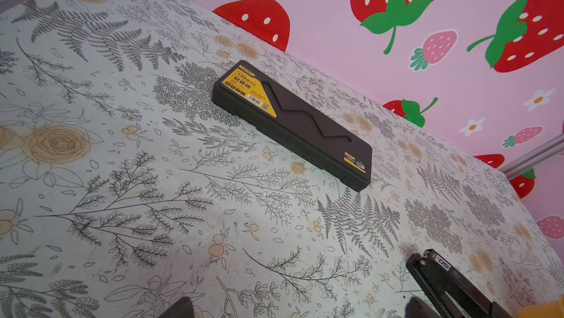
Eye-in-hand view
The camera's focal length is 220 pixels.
vertical fingertip jog to the black case at 300,127 in wrist frame (mm; count down as positive): -16
the black stapler at 440,280 lateral side relative to the gripper: right
approach-axis distance from the fingertips to the black stapler at 440,280 (mm): 133
approach-axis distance from the fingertips to the black case at 300,127 (mm): 247
